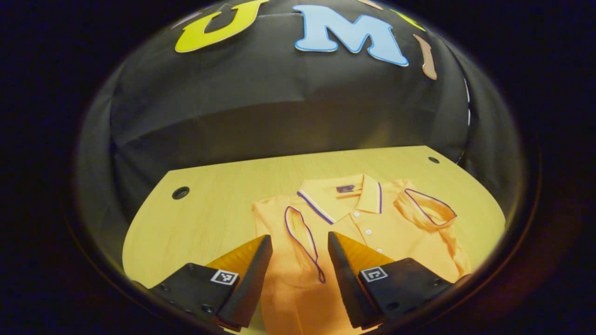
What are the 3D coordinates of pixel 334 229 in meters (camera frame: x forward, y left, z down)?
(0.214, -0.057, 0.103)

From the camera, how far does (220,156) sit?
439 mm

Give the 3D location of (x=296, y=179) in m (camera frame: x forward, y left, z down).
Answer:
(0.342, 0.004, 0.020)

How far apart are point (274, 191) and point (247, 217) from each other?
0.089 meters

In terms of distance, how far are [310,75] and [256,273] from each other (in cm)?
46.3

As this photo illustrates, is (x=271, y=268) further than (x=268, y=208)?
No

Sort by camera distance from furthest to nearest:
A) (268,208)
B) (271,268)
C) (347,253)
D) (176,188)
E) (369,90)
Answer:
(369,90) → (176,188) → (268,208) → (271,268) → (347,253)

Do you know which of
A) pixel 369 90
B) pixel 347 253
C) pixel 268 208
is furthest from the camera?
pixel 369 90

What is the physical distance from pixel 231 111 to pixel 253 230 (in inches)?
14.01

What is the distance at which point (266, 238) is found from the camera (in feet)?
0.441

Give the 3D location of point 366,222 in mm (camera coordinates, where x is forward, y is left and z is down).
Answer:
(216, -113, 96)

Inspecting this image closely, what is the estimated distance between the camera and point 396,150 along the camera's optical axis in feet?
1.536

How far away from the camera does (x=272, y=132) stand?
42.1 cm

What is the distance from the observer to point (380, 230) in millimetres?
197

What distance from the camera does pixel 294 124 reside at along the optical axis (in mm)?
416

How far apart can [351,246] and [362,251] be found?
1.3 centimetres

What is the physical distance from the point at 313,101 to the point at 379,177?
0.295 m

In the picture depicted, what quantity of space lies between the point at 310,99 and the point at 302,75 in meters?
0.086

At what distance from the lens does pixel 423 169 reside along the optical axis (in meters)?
0.346

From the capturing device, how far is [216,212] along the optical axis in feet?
0.822

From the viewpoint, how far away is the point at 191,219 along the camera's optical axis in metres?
0.228

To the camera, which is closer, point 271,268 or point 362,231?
point 271,268

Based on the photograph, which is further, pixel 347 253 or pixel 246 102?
pixel 246 102
